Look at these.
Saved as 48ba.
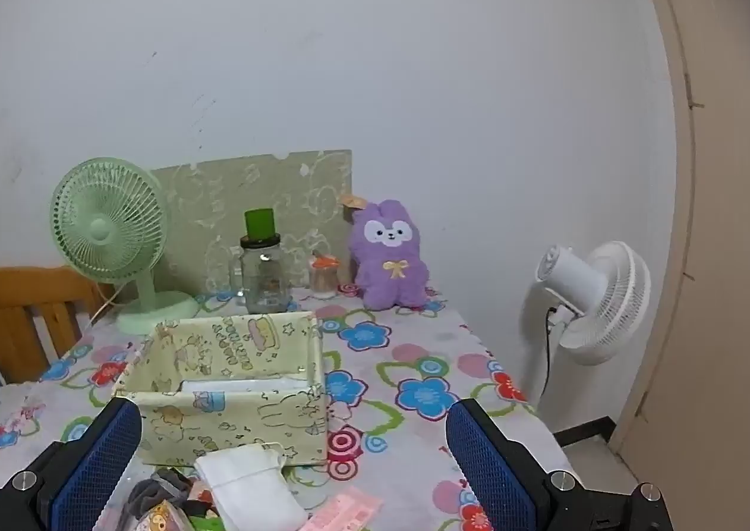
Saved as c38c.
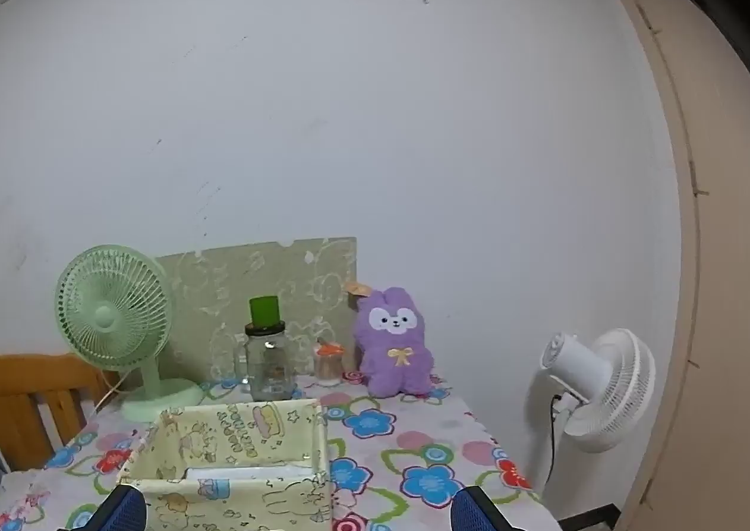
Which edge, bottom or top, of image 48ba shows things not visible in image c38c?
bottom
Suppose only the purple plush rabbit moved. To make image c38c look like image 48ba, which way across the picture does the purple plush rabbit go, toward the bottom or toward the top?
toward the top
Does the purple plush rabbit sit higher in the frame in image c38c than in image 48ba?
no
